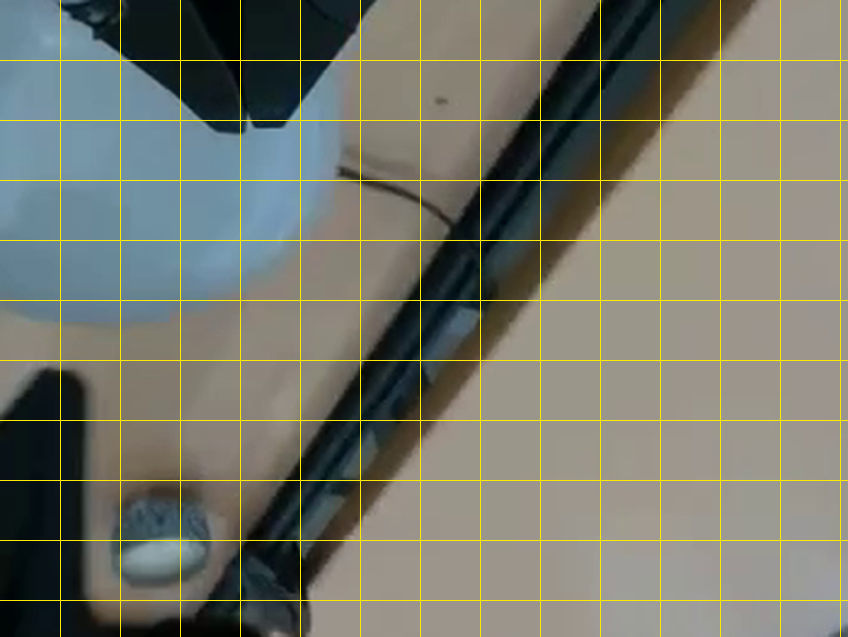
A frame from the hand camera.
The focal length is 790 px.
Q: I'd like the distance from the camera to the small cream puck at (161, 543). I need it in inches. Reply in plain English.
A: Roughly 19.1 inches.
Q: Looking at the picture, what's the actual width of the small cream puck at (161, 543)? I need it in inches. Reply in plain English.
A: Roughly 2.4 inches.
